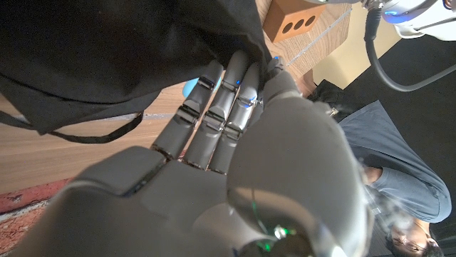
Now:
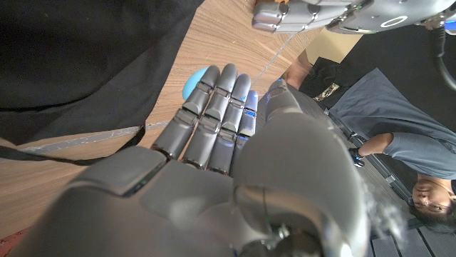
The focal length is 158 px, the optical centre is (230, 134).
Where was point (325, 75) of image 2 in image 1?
[327, 98]
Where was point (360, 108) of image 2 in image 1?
[355, 137]
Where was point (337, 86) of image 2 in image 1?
[336, 111]
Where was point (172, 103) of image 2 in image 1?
[174, 97]
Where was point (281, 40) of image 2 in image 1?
[286, 57]
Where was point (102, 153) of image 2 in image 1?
[95, 133]
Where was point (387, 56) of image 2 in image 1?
[390, 91]
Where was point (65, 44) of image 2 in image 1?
[76, 27]
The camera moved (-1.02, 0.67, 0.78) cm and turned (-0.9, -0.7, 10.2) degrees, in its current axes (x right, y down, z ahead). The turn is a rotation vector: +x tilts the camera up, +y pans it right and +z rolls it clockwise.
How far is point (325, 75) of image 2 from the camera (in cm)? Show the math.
Same point in image 1: (327, 98)
Lens distortion: small, but non-square pixels can throw off triangulation
Depth ≈ 97.1 cm
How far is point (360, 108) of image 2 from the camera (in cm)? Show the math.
Same point in image 1: (355, 137)
Lens distortion: small
Without the rotation = (355, 137) rotated by (0.9, 0.7, -10.2) degrees = (357, 112)
Shift in y = 112 - 108 = 4 px, too small to triangulate
Depth ≈ 92.2 cm
